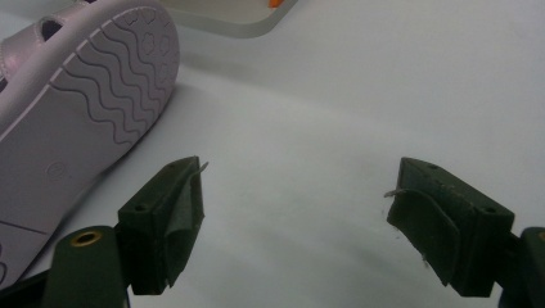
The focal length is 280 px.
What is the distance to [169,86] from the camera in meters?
0.172

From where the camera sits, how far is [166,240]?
0.069m

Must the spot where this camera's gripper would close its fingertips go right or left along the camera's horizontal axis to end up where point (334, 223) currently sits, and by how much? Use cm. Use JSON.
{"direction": "right", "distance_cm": 2.1}

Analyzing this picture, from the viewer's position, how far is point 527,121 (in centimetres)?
15.8

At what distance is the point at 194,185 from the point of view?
0.285 feet

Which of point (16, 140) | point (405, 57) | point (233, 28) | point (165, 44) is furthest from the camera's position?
point (233, 28)

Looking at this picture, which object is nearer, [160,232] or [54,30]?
[160,232]

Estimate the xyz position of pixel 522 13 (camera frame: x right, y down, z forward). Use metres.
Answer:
(0.196, -0.110, 0.219)

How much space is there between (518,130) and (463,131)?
30 millimetres

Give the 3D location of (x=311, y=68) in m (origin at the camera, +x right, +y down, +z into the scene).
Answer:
(0.028, -0.060, 0.196)

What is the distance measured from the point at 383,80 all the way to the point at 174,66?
0.442 ft

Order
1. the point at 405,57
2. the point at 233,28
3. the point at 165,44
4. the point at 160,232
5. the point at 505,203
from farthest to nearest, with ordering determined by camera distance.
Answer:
1. the point at 233,28
2. the point at 405,57
3. the point at 165,44
4. the point at 505,203
5. the point at 160,232

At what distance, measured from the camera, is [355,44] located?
0.685 feet

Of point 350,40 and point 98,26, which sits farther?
point 350,40

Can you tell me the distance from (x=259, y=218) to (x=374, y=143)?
7.7cm

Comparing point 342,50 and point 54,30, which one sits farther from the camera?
point 342,50

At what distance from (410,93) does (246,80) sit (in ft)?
0.353

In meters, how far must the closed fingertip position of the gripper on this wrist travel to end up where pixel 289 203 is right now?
0.032

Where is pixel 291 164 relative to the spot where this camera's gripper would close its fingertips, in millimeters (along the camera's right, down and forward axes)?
(1, -1, 39)

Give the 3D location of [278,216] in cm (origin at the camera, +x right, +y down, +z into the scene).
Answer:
(0.3, 3.0, 13.5)

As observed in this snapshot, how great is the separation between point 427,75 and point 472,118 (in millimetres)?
42

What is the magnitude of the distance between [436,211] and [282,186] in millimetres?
81

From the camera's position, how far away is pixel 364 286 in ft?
0.378

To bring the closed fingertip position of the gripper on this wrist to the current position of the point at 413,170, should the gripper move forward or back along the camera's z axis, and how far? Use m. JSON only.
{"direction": "back", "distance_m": 0.029}

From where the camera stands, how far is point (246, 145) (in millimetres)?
160

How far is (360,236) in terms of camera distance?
12.7cm

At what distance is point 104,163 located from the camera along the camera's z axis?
14.2 cm
